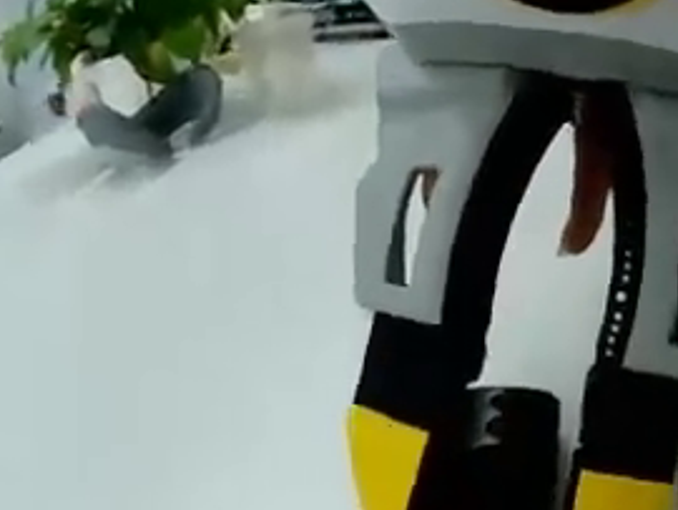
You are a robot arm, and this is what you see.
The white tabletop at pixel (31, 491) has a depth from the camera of 18 cm.
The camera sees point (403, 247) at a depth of 12 cm.
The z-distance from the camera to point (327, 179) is 42 cm.
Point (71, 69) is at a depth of 59 cm.
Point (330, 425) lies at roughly 19 cm from the camera.
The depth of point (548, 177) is 39 cm.
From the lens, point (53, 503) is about 17 cm away.
